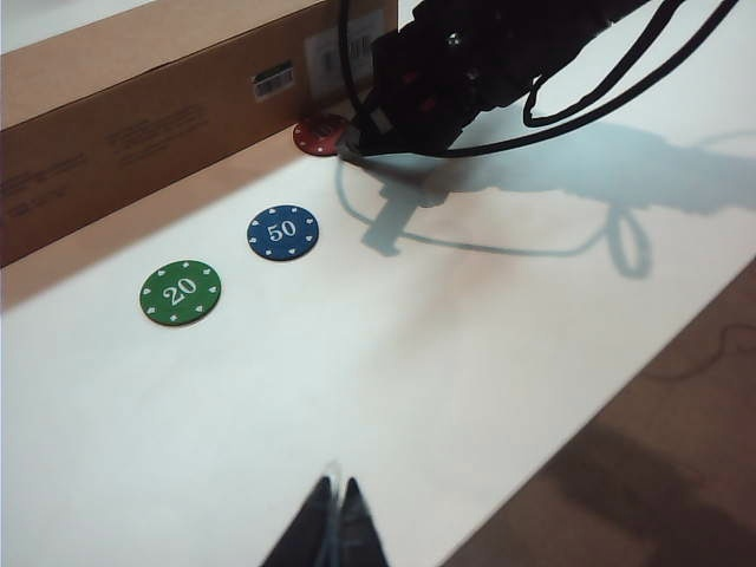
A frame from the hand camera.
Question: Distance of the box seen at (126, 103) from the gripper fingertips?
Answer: 24.5 cm.

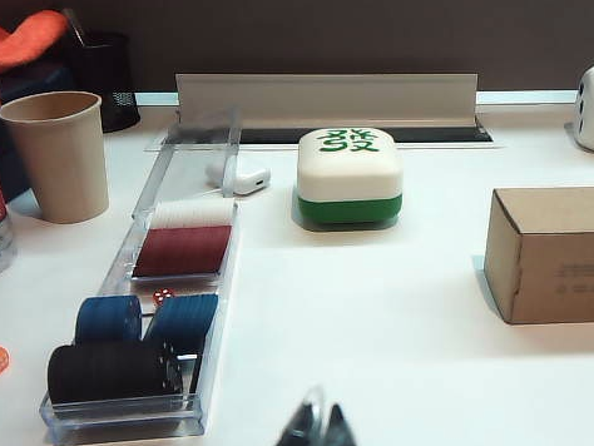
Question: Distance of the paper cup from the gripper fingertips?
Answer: 42.6 cm.

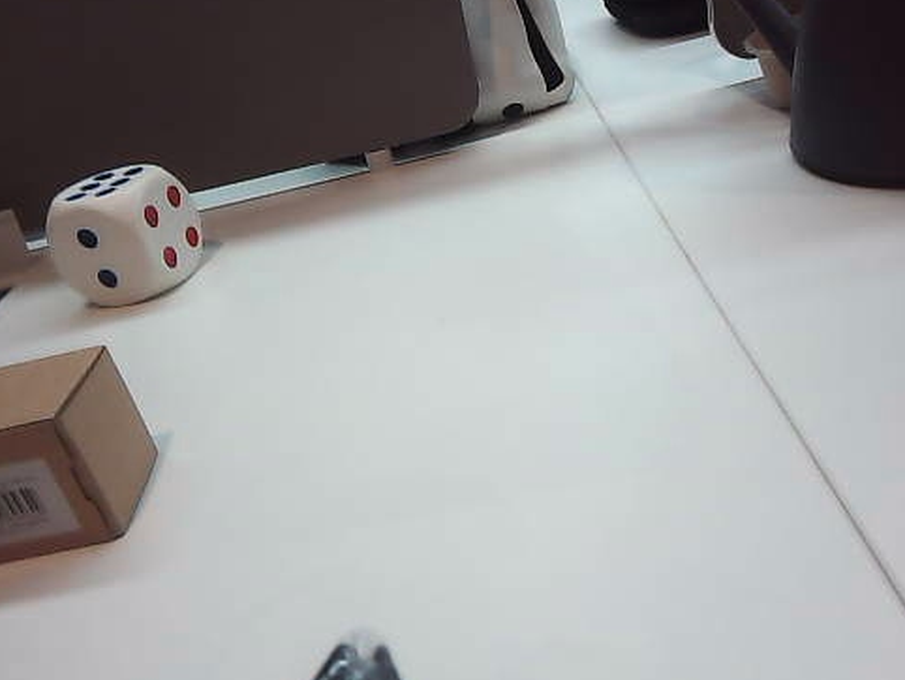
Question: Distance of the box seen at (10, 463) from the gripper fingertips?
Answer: 32.6 cm.

